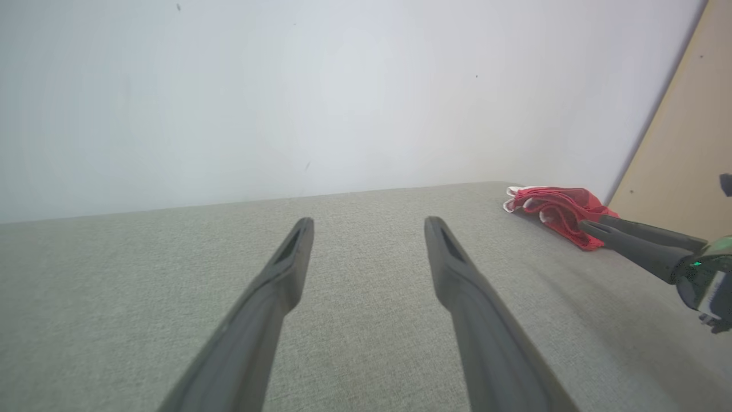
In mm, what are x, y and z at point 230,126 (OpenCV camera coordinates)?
(-234, -159, 467)

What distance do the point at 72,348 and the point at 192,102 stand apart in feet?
1.265

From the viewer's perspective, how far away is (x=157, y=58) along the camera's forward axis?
387 millimetres

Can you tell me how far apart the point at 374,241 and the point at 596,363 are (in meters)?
0.225

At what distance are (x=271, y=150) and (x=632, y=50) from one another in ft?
3.474

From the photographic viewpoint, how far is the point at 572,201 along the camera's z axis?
1.170 ft

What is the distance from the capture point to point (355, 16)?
0.464m

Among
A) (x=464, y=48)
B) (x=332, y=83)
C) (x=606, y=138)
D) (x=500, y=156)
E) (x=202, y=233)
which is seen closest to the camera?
(x=202, y=233)

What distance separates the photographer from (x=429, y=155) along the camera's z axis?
0.658m

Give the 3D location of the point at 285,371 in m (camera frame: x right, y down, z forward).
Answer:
(-0.053, 0.099, 0.176)

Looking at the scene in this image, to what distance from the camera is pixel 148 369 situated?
16.5 centimetres

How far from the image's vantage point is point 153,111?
41.5cm

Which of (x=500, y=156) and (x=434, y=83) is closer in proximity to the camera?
(x=434, y=83)

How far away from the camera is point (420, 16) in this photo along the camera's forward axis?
506 mm

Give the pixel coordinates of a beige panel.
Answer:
(685, 143)

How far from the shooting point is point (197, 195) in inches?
19.59

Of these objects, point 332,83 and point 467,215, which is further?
point 332,83

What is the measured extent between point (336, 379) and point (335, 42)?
1.660 feet
